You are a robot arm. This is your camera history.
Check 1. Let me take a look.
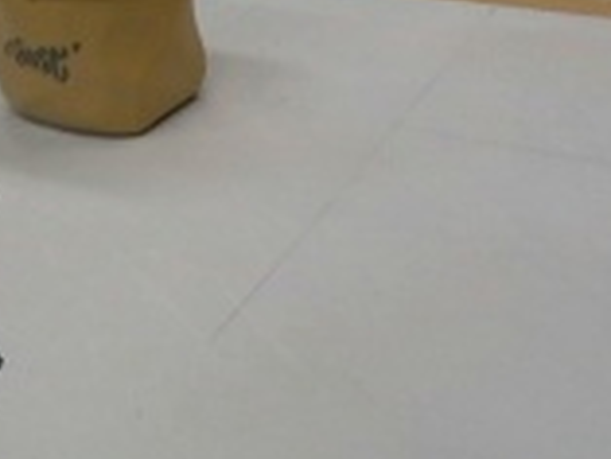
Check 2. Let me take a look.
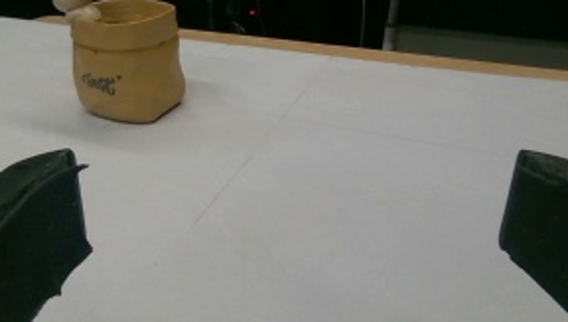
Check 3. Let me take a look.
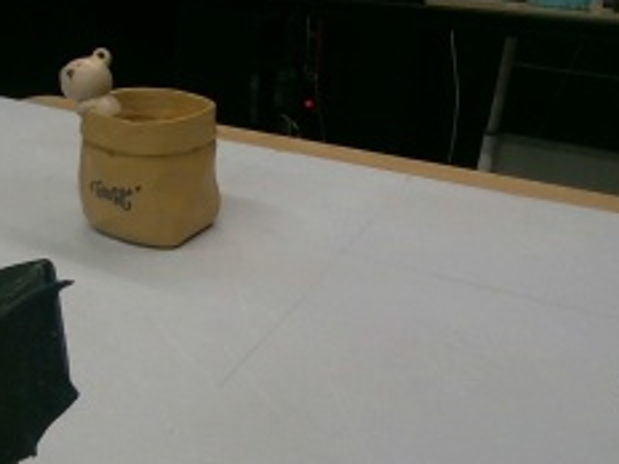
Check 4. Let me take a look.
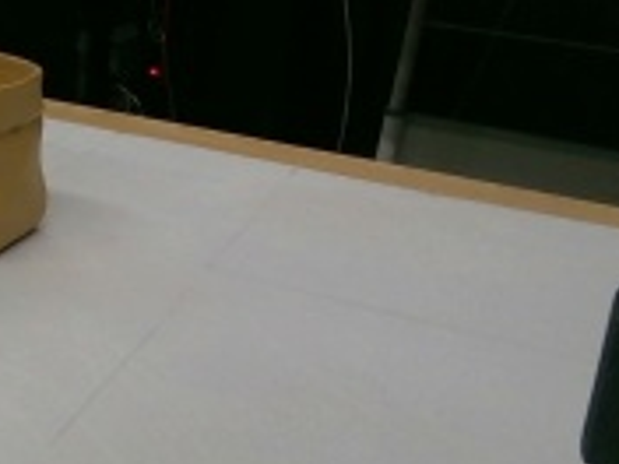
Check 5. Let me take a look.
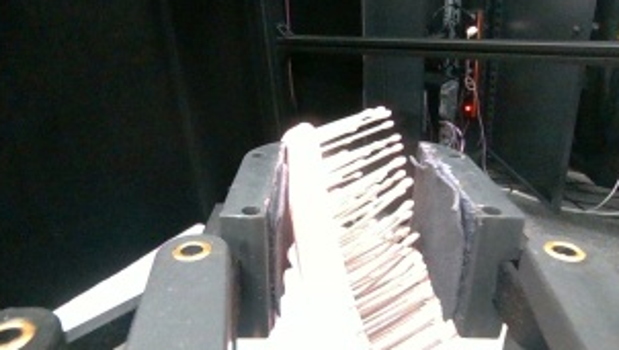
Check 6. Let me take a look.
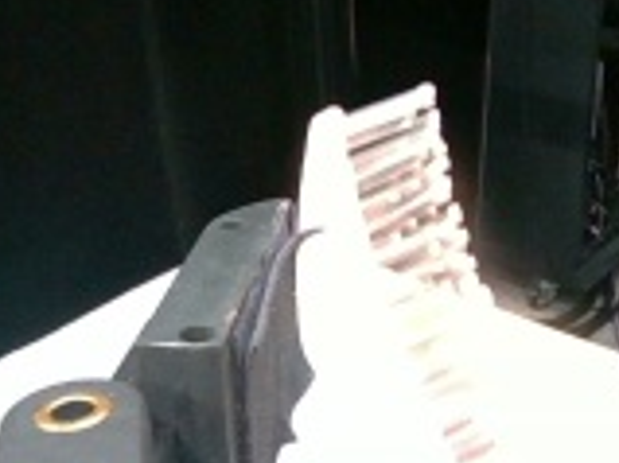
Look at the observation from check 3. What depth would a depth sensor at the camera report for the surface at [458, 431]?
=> The depth is 0.22 metres.
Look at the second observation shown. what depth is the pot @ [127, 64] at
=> Maybe 0.29 metres.
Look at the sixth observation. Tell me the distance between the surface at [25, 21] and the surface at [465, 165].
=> About 0.72 metres.
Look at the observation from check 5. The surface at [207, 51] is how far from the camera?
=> It's about 1.24 metres away.
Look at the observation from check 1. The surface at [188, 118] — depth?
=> It's roughly 0.34 metres from the lens.
